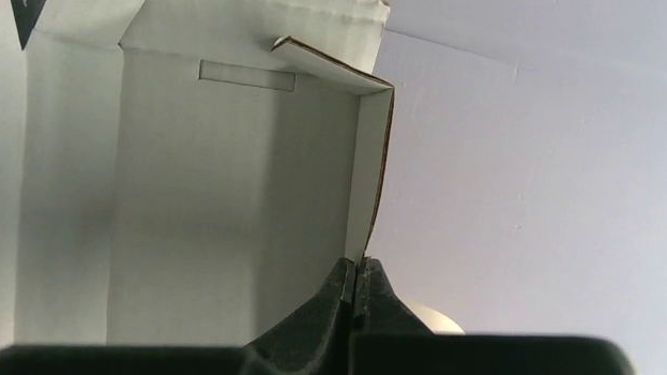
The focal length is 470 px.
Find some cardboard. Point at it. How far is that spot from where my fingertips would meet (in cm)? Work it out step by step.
Where the fingertips would meet: pixel (356, 266), depth ≈ 14.9 cm
Cardboard: pixel (211, 105), depth ≈ 15.9 cm
Ahead = object depth - fingertip depth = 15.9 - 14.9 = 1.0 cm
Right of the fingertips ≈ -5.1 cm
Down from the fingertips ≈ -5.4 cm
Total distance = sqrt(ahead^2 + right^2 + down^2) = sqrt(1.0^2 + (-5.1)^2 + (-5.4)^2) = 7.5 cm
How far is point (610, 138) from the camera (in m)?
0.60
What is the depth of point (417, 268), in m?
0.63
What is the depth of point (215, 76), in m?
0.16
